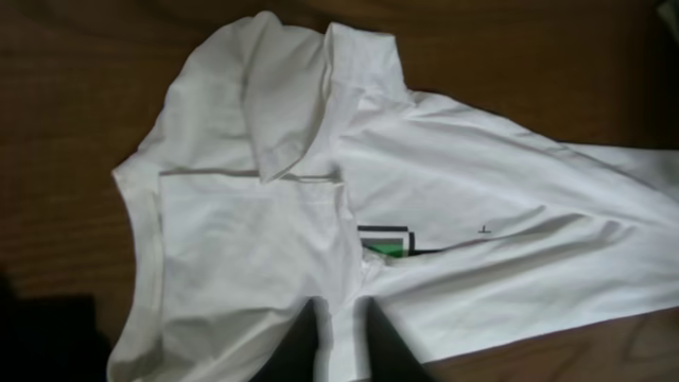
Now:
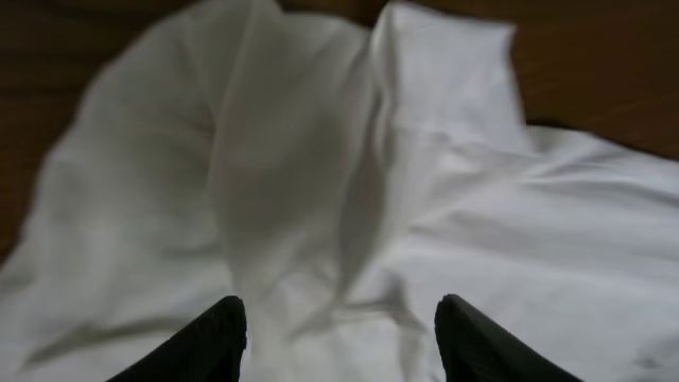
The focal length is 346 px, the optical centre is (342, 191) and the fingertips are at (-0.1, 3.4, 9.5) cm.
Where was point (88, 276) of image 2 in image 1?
[185, 143]
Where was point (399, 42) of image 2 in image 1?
[334, 41]
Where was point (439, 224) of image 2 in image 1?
[357, 136]
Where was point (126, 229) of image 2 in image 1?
[203, 124]
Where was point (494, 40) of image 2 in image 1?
[388, 42]
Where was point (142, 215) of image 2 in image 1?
[211, 118]
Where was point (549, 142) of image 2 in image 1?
[421, 98]
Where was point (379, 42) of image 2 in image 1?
[326, 41]
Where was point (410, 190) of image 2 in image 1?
[341, 115]
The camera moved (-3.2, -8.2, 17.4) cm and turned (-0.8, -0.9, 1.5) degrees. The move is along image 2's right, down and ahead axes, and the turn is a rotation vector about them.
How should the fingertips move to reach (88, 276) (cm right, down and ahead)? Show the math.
Match in image 1: (185, 143)
Lens distortion: small
Without the rotation = (185, 143) rotated by (0.8, 0.9, -1.5) degrees = (190, 142)
Parallax in y = 142 − 276 = -134 px
Pixels from centre = 142 − 191 = -49 px
Depth = (focal length × move down − pixels from centre × move ahead) / parallax = (346 × (-8.2) − (-49) × 17.4) / (-134) = (-2837.2 − (-852.6)) / (-134) = -1984.6 / (-134) = 14.8 cm
Right of the camera ≈ -11.0 cm
Down from the camera ≈ 3.7 cm
Offset = (right, down, depth) − fingertips = (-11.0, 3.7, 14.8) − (-0.1, 3.4, 9.5) = (-10.9, 0.3, 5.3) cm
Would the fingertips close on that exact spot? no
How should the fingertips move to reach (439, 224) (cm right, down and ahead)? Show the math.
Match in image 1: (357, 136)
Lens distortion: small
Without the rotation = (357, 136) rotated by (0.8, 0.9, -1.5) degrees = (361, 131)
Parallax in y = 131 − 224 = -93 px
Pixels from centre = 131 − 191 = -60 px
Depth = (focal length × move down − pixels from centre × move ahead) / parallax = (346 × (-8.2) − (-60) × 17.4) / (-93) = (-2837.2 − (-1044)) / (-93) = -1793.2 / (-93) = 19.3 cm
Right of the camera = (x − centre x) × depth / focal length = (439 − 342) × 19.3 / 346 = 5.4 cm
Down from the camera = (y − centre y) × depth / focal length = (224 − 191) × 19.3 / 346 = 1.8 cm
Offset = (right, down, depth) − fingertips = (5.4, 1.8, 19.3) − (-0.1, 3.4, 9.5) = (5.5, -1.6, 9.8) cm
Would the fingertips close on that exact spot? no
